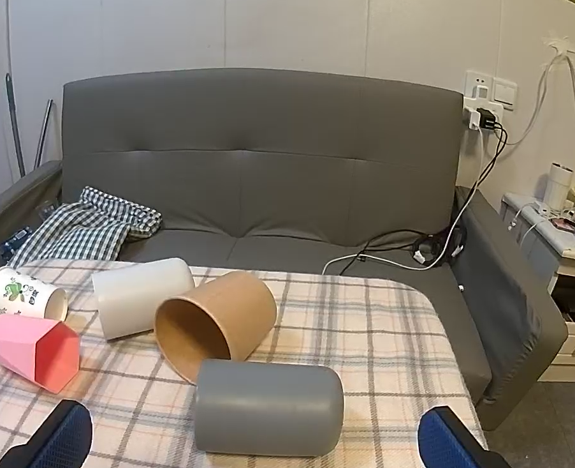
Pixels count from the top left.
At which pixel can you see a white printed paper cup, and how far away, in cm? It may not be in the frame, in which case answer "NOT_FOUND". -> (x=26, y=294), 34.1 cm
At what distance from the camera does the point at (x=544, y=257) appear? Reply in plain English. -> Somewhere near 88.1 cm.
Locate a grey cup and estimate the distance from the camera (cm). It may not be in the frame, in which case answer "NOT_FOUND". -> (x=268, y=407), 24.0 cm
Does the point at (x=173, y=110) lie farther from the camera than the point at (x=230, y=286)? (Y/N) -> Y
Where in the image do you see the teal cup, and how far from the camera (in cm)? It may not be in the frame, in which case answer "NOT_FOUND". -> NOT_FOUND
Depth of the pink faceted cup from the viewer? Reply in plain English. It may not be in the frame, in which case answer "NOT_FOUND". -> Approximately 26.8 cm.
